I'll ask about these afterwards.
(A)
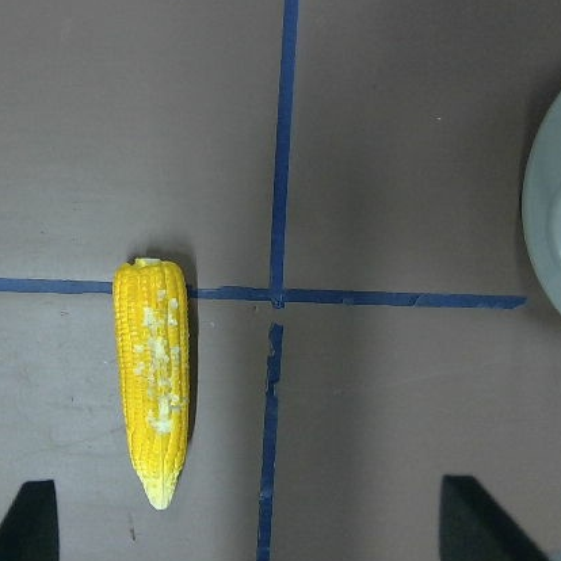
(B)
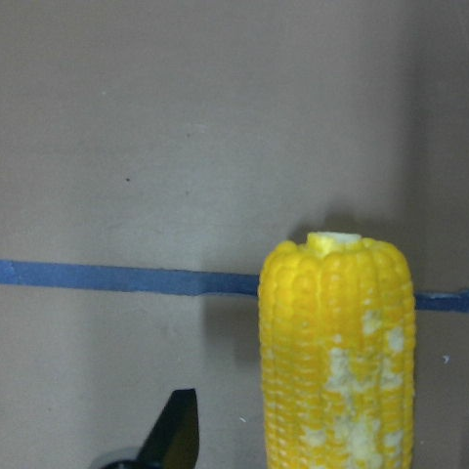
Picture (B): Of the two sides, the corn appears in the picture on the right.
